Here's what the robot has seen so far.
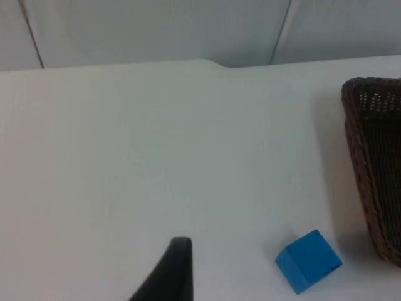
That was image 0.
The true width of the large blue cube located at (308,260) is 2.6 in.
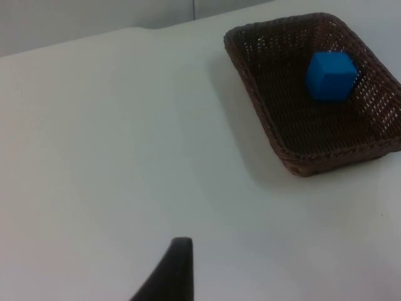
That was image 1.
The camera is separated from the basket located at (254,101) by 19.7 in.
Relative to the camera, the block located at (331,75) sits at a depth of 21.0 in.
